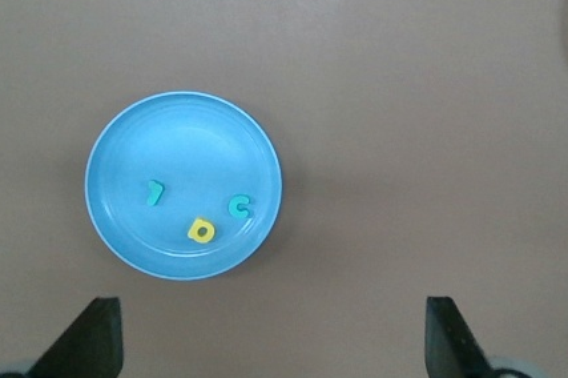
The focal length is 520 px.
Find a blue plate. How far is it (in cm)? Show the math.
Pixel: (189, 147)
Opposite edges: (85, 185), (281, 185)
Apparent size = 281 − 85 = 196 px
Physical size ≈ 19.7 cm
Depth = focal length × physical size ÷ apparent size = 520 × 19.7 ÷ 196 = 52.3 cm
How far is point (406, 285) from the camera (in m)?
0.59
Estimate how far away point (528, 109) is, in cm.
58.5
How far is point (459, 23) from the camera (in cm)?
56.5
